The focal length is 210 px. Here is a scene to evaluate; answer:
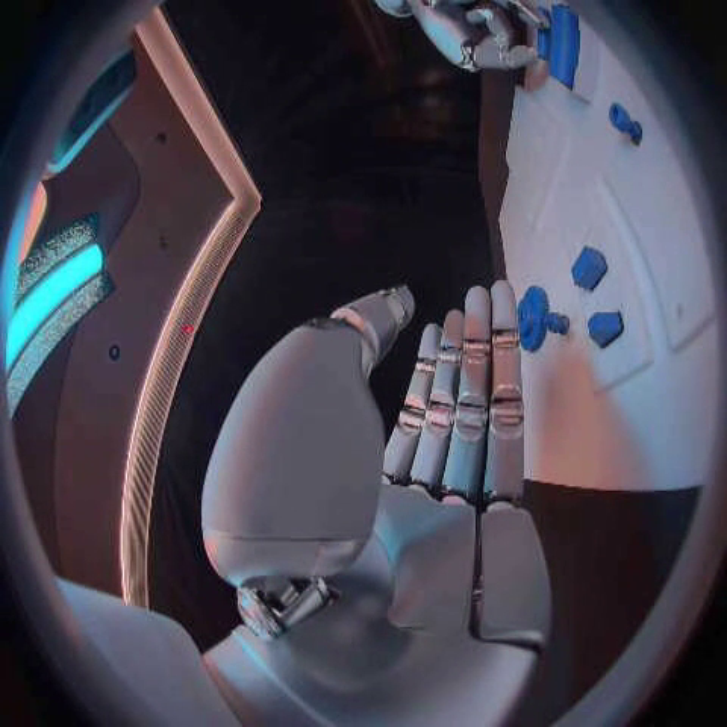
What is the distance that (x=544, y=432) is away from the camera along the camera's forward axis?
0.15 metres

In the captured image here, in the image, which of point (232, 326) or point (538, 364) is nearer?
point (538, 364)

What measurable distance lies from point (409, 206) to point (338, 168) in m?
0.56

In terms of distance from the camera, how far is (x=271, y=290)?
98.2cm

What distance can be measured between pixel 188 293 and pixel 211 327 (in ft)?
0.87

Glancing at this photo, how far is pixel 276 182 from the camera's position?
47.26 inches

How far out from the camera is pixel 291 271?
0.98 m

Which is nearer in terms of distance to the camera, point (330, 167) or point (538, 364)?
point (538, 364)

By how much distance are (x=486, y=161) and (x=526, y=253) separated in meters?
0.33

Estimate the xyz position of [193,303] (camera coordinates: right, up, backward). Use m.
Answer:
(-1.115, 0.300, -1.035)

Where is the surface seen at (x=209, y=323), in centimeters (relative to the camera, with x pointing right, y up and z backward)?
(-98.6, 19.4, -107.5)

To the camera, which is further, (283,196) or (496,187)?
(283,196)

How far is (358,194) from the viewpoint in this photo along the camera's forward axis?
3.306ft

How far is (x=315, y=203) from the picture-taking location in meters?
1.09

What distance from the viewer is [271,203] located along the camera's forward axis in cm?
124.5

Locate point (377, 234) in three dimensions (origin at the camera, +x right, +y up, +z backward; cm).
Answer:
(5.4, 47.5, -89.2)

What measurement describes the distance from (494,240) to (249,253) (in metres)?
1.33

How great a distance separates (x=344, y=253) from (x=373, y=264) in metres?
0.16

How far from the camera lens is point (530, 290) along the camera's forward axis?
0.550 ft

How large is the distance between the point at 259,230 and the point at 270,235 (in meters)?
0.15

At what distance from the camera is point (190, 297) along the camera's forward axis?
101.7 centimetres

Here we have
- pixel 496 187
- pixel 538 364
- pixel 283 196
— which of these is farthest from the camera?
pixel 283 196

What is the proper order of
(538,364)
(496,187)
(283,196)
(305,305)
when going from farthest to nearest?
1. (283,196)
2. (305,305)
3. (496,187)
4. (538,364)
